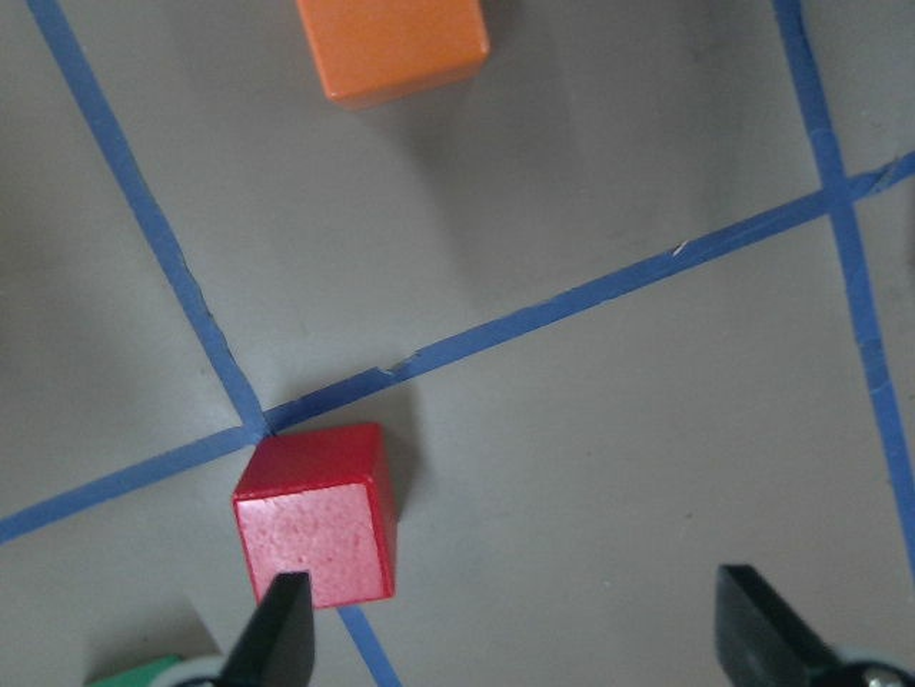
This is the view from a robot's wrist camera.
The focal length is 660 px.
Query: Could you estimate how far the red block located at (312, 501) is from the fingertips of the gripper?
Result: 3 inches
